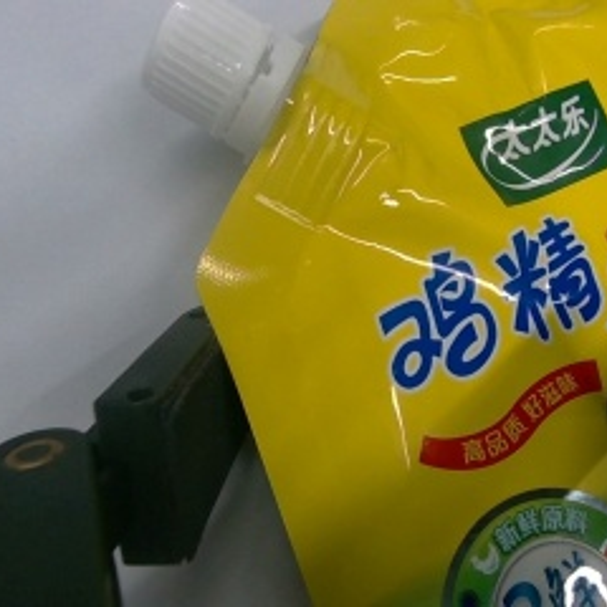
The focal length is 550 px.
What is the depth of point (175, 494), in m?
0.066
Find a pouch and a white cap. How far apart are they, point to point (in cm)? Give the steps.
Pouch: at (502, 254), depth ~ 10.7 cm
White cap: at (211, 64), depth ~ 9.1 cm
Gap across the image ~ 6.0 cm
Depth gap = 10.7 - 9.1 = 1.6 cm
Distance = sqrt(gap across the image**2 + depth gap**2) = sqrt(6.0**2 + 1.6**2) = 6.2 cm
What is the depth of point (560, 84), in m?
0.116
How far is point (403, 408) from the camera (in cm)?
9.6
